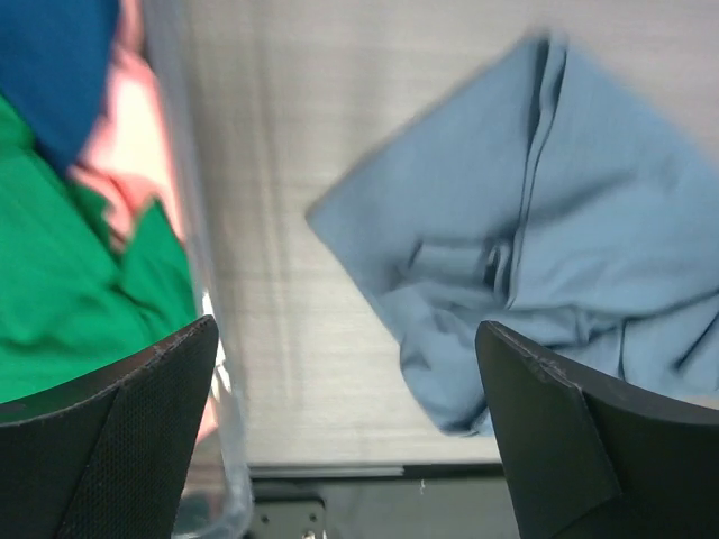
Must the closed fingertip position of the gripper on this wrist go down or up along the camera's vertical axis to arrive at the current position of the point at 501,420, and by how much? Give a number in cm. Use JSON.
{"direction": "down", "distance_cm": 2.3}

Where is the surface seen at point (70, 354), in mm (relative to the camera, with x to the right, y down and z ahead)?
(-176, 50, 265)

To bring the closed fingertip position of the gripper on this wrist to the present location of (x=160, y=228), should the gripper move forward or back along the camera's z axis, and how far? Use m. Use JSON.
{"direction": "forward", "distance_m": 0.117}

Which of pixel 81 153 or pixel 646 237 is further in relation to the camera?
pixel 646 237

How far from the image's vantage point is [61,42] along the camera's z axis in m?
0.220

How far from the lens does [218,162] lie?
302 mm

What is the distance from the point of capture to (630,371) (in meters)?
0.354

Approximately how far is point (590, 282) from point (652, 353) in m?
0.086

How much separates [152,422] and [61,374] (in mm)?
216

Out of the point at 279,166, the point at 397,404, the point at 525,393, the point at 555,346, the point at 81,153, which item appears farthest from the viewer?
the point at 397,404

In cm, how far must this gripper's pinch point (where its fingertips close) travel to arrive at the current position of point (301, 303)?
18.8

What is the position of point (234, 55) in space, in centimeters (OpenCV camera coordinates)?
(-8.3, -14.2, 28.7)

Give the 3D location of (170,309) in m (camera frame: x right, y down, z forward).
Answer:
(-0.121, 0.024, 0.280)

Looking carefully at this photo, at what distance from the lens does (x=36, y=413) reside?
0.227 feet

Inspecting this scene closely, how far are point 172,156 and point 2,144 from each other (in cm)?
8.1

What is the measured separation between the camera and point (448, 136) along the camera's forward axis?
0.314 m

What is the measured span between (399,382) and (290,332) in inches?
3.83

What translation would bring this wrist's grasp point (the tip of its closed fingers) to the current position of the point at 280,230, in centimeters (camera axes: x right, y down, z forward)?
(-5.4, -4.8, 16.9)

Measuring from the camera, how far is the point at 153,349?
0.358 ft

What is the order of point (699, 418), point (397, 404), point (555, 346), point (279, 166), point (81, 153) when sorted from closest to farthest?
point (699, 418) < point (81, 153) < point (279, 166) < point (555, 346) < point (397, 404)

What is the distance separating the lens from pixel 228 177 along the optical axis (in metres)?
0.305

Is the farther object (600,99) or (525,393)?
(600,99)

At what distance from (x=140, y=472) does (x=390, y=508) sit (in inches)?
13.48

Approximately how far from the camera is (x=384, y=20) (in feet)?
0.957

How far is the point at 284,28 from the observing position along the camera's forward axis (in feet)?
0.940

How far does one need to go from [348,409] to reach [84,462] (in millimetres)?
299

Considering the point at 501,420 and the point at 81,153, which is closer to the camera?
the point at 501,420
